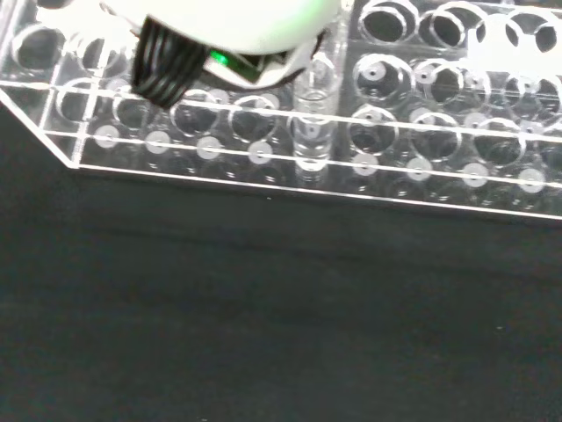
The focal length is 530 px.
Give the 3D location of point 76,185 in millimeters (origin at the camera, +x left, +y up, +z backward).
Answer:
(94, 12, -247)

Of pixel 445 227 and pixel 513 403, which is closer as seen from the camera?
pixel 513 403

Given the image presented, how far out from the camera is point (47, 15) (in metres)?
0.202

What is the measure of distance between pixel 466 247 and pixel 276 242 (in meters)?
0.082

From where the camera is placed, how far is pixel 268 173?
245 millimetres

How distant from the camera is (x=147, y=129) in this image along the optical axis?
250 millimetres

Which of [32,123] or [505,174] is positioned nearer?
[32,123]

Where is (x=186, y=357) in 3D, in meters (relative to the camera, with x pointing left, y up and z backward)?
(0.040, -0.060, -0.221)

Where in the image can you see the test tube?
(312, 132)

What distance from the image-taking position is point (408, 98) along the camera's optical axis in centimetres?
21.8

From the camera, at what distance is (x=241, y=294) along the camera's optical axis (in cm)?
22.8

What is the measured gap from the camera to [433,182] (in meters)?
0.240

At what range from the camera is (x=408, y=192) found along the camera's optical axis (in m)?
0.240

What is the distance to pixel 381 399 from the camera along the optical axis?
8.39 inches

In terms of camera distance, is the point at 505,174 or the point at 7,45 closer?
the point at 7,45

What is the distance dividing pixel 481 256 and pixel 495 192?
0.097 ft

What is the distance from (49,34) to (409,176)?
15.8 centimetres

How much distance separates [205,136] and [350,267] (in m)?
0.089
